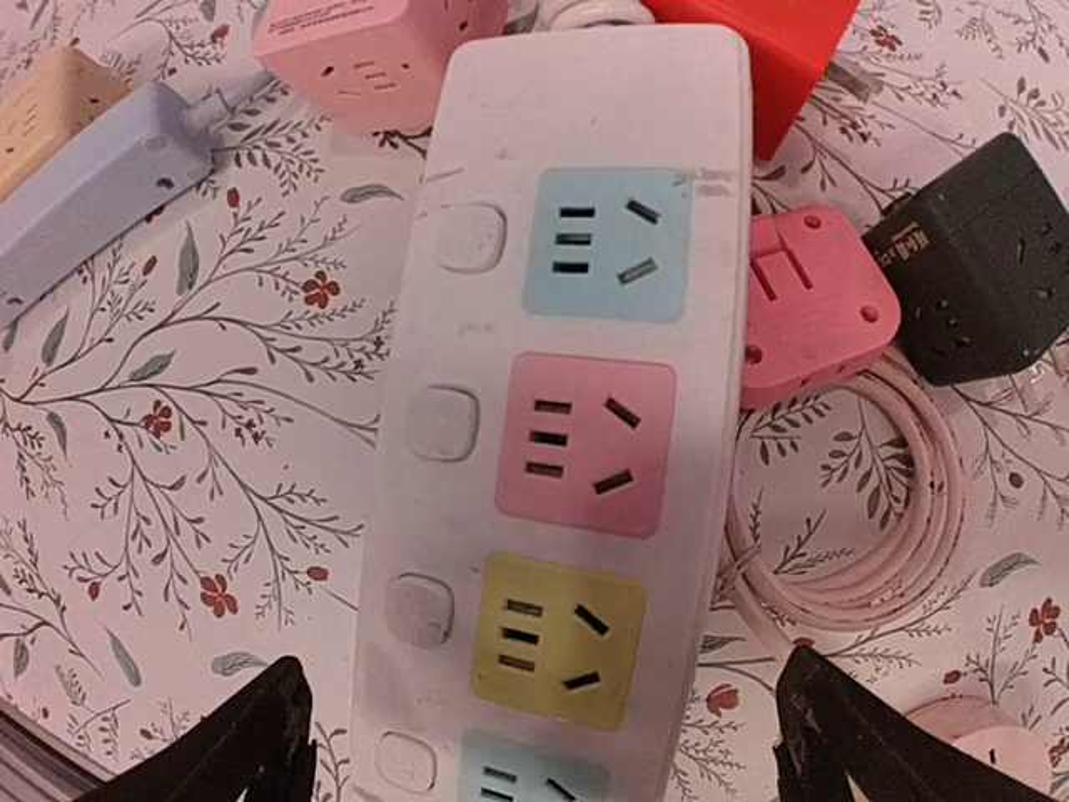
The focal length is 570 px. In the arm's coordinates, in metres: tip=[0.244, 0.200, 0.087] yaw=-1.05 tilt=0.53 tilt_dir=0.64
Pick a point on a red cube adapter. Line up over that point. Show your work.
Red cube adapter: at (792, 37)
Going straight down, the gripper lands at: (548, 663)
Offset right in the picture ~ 0.068 m
Offset up in the picture ~ 0.148 m
Picture right, in the arm's axes = (cos(yaw), sin(yaw)) = (cos(-1.05), sin(-1.05)) = (0.498, -0.867)
Picture up, in the arm's axes = (-sin(yaw), cos(yaw)) = (0.867, 0.498)
Move = offset right * picture right + offset up * picture up = 0.068 * (0.498, -0.867) + 0.148 * (0.867, 0.498) = (0.162, 0.015) m
New position = tip + move = (0.244, 0.200) + (0.162, 0.015) = (0.406, 0.215) m
Length of the move = sqrt(0.162**2 + 0.015**2) = 0.163 m
Lined up before the move (within 0.02 m)? 0.163 >= 0.02, so no
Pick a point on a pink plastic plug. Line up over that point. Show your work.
Pink plastic plug: at (825, 313)
Going straight down, the gripper lands at: (548, 663)
Offset right in the picture ~ 0.079 m
Offset up in the picture ~ 0.079 m
Picture right, in the arm's axes = (cos(yaw), sin(yaw)) = (cos(-1.05), sin(-1.05)) = (0.498, -0.867)
Picture up, in the arm's axes = (-sin(yaw), cos(yaw)) = (0.867, 0.498)
Move = offset right * picture right + offset up * picture up = 0.079 * (0.498, -0.867) + 0.079 * (0.867, 0.498) = (0.108, -0.029) m
New position = tip + move = (0.244, 0.200) + (0.108, -0.029) = (0.352, 0.171) m
Length of the move = sqrt(0.108**2 + (-0.029)**2) = 0.112 m
Lined up before the move (within 0.02 m)? 0.112 >= 0.02, so no
